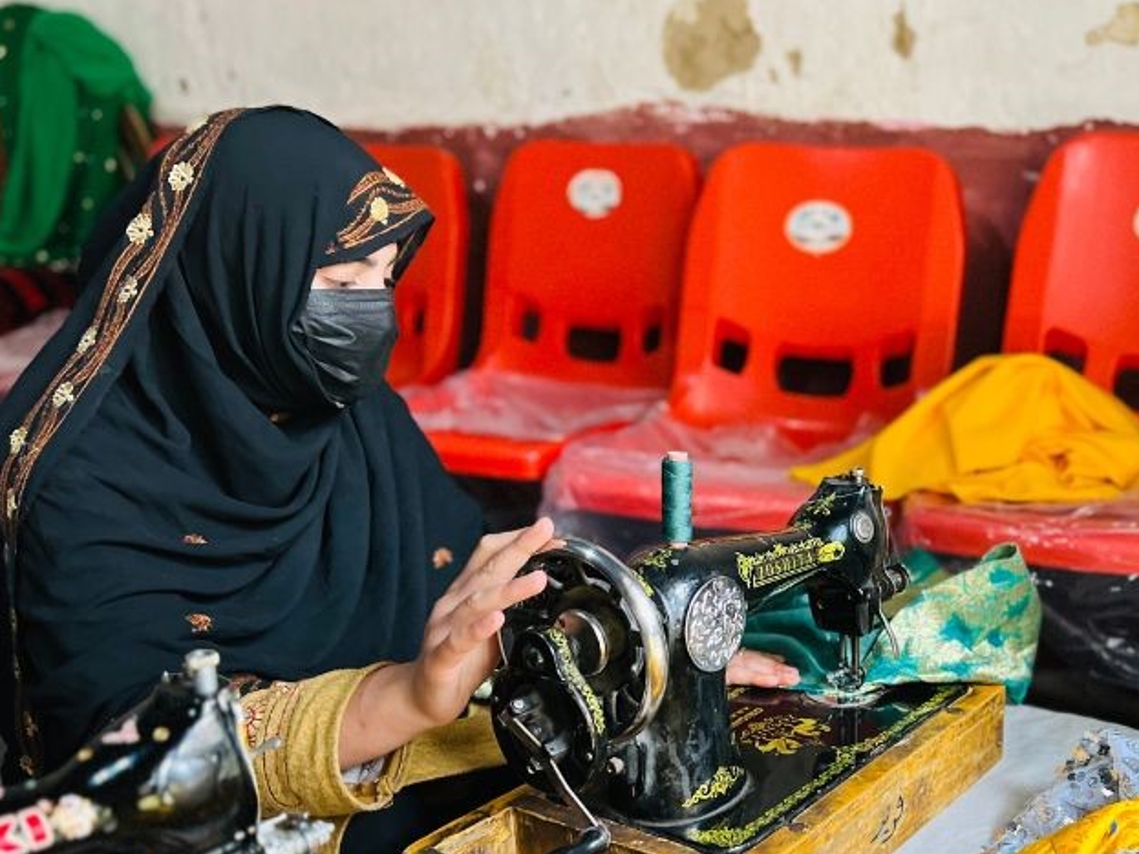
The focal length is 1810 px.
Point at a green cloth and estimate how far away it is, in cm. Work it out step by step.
Pixel: (924, 628)
Opposite edges: (745, 642), (1041, 617)
Size in pixels = sqrt((1041 - 745)^2 + (642 - 617)^2) = 297 px
Actual size: about 28.5 cm
Distance from the camera = focal length * actual size / size in pixels = 1810 * 28.5 / 297 = 173.7 cm
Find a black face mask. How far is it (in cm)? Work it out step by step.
Pixel: (348, 339)
Opposite edges: (344, 405), (350, 289)
Size in pixels = sqrt((350 - 344)^2 + (405 - 289)^2) = 116 px
Actual size: about 9.9 cm
Distance from the camera = focal length * actual size / size in pixels = 1810 * 9.9 / 116 = 154.5 cm
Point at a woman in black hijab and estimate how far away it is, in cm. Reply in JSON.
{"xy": [236, 496], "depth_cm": 159.0}
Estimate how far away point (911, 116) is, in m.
2.881
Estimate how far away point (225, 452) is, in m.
1.561
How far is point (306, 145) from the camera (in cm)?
153.5
